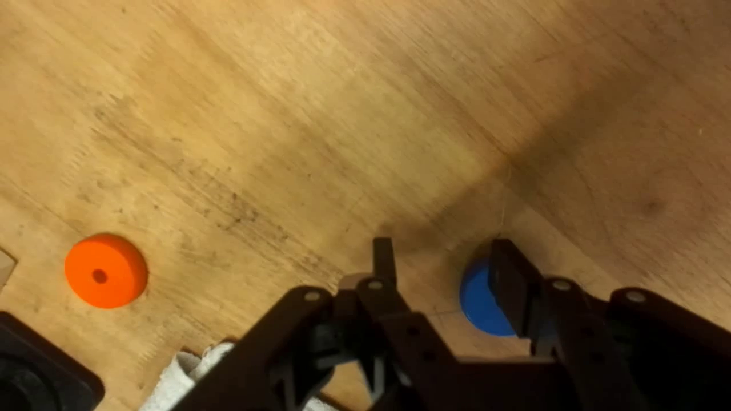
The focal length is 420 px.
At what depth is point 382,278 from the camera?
0.129 m

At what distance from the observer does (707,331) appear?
0.105 m

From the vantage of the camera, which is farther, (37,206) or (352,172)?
(37,206)

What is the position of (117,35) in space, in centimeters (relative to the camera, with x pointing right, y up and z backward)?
(-10.6, 7.4, -17.9)

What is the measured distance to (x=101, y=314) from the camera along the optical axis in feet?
0.721

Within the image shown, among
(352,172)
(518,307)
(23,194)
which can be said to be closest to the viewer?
(518,307)

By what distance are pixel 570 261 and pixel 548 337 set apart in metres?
0.091

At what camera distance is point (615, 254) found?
0.182m

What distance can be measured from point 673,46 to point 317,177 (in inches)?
5.84

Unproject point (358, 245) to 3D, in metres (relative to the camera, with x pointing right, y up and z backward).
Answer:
(-0.004, -0.017, -0.194)

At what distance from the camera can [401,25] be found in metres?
0.166

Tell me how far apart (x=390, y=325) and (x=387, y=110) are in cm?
10.3

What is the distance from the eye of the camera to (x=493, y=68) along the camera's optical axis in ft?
0.548

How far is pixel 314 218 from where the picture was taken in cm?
19.2

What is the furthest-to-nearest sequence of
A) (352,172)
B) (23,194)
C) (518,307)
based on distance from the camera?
(23,194) > (352,172) > (518,307)

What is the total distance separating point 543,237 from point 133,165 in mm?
188

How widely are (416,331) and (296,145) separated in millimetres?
112

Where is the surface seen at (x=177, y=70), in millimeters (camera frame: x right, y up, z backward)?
(-82, 59, -180)

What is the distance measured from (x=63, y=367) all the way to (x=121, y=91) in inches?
5.97

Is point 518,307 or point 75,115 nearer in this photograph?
point 518,307

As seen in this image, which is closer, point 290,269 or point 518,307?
point 518,307

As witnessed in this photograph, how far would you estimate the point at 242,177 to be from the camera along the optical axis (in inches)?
7.50

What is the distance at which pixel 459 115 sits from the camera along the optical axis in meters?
0.173
